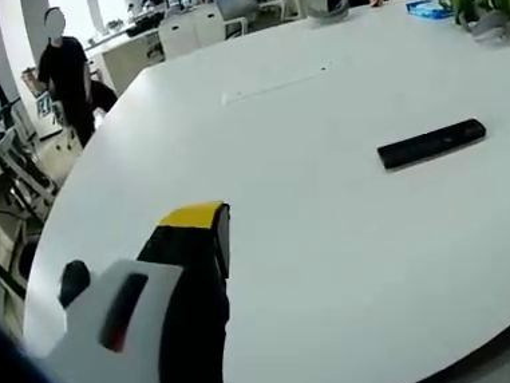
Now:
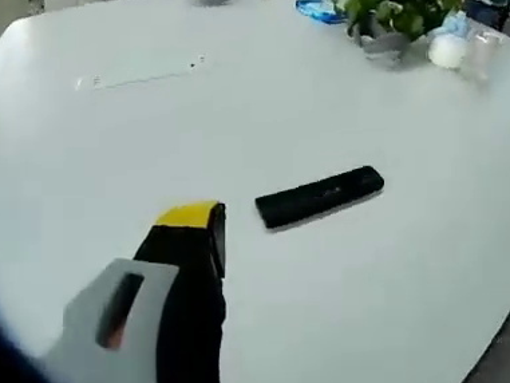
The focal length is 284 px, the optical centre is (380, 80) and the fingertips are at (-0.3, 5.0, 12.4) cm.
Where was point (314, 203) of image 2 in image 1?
[425, 149]
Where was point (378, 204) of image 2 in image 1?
[483, 147]
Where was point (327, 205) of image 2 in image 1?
[436, 150]
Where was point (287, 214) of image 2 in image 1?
[402, 159]
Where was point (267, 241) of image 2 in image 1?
[385, 179]
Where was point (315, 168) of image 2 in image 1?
[428, 126]
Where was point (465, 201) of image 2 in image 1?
out of view
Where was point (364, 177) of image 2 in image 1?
[468, 128]
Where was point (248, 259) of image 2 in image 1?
[368, 193]
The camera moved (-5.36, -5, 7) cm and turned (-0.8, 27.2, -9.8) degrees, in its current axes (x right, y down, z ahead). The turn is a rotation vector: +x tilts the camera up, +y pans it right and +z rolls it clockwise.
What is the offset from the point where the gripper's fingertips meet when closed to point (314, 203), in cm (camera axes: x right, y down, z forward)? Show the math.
Same point in image 1: (425, 149)
Lens distortion: too large to triangulate
Estimated depth ~ 26.8 cm
Right of the camera ~ -6.8 cm
Down from the camera ~ 12.6 cm
From the fingertips = (right, down, depth) - fingertips = (-6.8, 12.6, 26.8) - (-0.3, 5.0, 12.4) = (-6.5, 7.6, 14.4) cm
Is that point where the fingertips would close? no
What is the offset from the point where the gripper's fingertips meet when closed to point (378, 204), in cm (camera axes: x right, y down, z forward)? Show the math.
Same point in image 1: (483, 147)
Lens distortion: small
Corrected for the turn = (483, 147) rotated by (0.8, -27.2, 9.8) degrees = (332, 144)
Parallax in y = 144 - 204 = -60 px
Pixels from centre = 144 - 80 = 64 px
Depth = (focal length * move down - pixels from centre * move ahead) / parallax = (284 * (-5) - 64 * 7) / (-60) = (-1420 - 448) / (-60) = -1868 / (-60) = 31.1 cm
Right of the camera ~ -0.3 cm
Down from the camera ~ 14.6 cm
From the fingertips = (right, down, depth) - fingertips = (-0.3, 14.6, 31.1) - (-0.3, 5.0, 12.4) = (0.0, 9.6, 18.7) cm
Is that point where the fingertips would close? no
